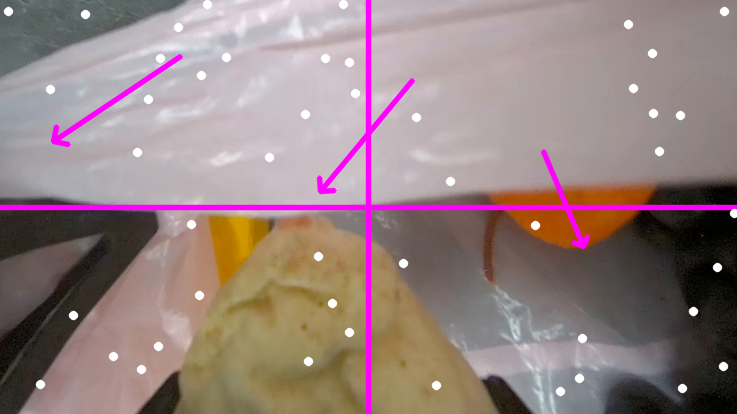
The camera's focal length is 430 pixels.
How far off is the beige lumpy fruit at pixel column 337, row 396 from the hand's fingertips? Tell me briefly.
approx 3.2 centimeters
